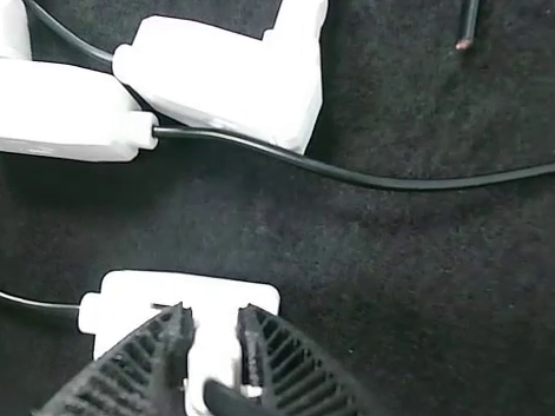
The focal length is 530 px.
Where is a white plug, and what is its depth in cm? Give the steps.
Pixel: (210, 77)
Edges: (116, 52), (319, 65)
Span in the image = √((319 − 116)² + (65 − 52)²) = 203 px
Actual span ≈ 5.3 cm
Depth = focal length × actual span ÷ span in the image = 530 × 5.3 ÷ 203 = 13.8 cm
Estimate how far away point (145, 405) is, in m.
0.096
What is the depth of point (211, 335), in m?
0.125
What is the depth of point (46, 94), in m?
0.136
